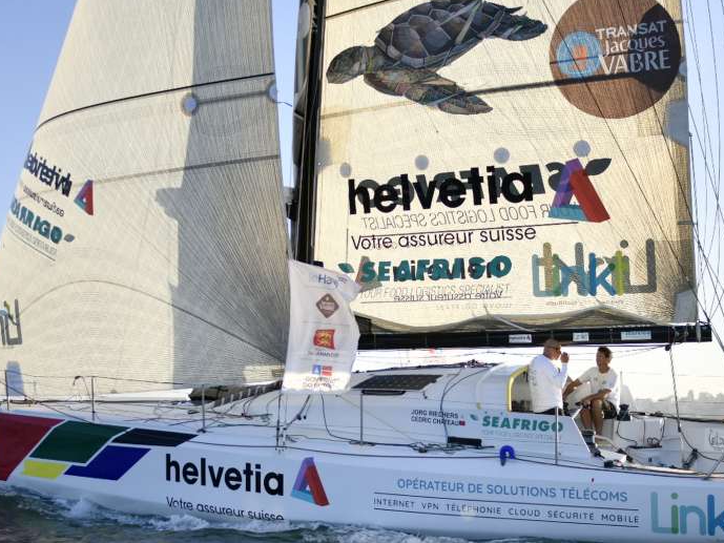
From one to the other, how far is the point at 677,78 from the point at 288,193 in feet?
15.5

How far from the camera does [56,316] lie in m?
10.9

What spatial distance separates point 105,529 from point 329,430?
7.74ft

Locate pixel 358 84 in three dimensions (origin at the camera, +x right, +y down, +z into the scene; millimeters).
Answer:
(-31, -2220, 10967)

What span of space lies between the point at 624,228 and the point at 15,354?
721 cm

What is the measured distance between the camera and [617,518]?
7.91 metres

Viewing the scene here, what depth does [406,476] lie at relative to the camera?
8490 mm

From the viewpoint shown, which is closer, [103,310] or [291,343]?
[291,343]

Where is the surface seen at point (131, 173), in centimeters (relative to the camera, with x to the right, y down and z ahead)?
(-264, -112, 1081)

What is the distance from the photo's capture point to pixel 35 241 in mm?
11205

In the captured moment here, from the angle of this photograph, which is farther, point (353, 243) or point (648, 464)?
point (353, 243)

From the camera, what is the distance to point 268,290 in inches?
407

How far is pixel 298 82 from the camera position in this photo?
11356 millimetres

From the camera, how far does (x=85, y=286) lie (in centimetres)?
1077

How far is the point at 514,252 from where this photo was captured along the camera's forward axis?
10.4 metres

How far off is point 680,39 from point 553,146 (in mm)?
1826

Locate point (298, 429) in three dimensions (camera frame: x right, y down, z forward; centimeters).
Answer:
(-65, 164, 960)

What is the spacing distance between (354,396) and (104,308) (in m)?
3.12

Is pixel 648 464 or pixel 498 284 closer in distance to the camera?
pixel 648 464

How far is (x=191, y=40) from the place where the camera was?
10.9 metres

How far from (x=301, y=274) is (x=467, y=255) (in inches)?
92.3
